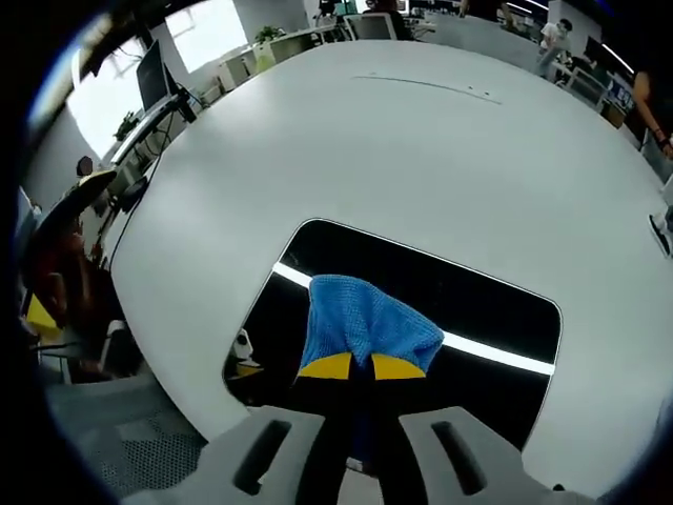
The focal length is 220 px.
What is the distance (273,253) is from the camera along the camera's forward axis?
180 mm

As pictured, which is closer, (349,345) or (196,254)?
(349,345)

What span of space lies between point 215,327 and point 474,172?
0.29 m

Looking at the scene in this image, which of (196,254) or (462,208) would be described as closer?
(462,208)

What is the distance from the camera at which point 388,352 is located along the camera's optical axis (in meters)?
0.10

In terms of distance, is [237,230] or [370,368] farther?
[237,230]

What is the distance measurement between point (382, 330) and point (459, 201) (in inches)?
5.31

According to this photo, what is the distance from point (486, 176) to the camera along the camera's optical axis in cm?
18.6

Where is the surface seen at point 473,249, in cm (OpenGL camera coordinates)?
(9.8, 0.5, -15.4)

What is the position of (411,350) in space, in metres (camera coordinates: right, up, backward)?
(0.032, -0.048, -0.102)

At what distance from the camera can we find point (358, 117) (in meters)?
0.26

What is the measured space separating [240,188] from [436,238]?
21.7cm

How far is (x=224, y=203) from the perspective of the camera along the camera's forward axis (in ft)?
0.73

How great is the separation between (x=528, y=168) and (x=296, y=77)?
0.57 metres

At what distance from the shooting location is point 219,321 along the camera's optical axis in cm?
15.9

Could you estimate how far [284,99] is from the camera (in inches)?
13.85

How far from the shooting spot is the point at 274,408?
6.5cm

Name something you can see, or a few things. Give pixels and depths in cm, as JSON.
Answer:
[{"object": "large white table", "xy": [421, 137], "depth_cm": 22.4}]
